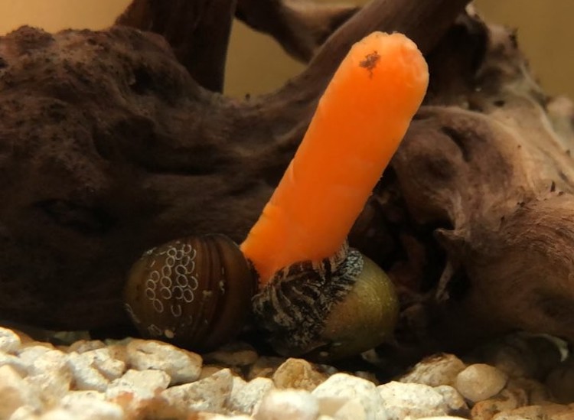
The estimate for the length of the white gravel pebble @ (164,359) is 1cm.
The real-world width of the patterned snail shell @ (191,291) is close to 2cm.
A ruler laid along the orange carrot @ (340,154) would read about 5cm.
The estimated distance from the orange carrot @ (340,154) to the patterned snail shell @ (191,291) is 3cm.
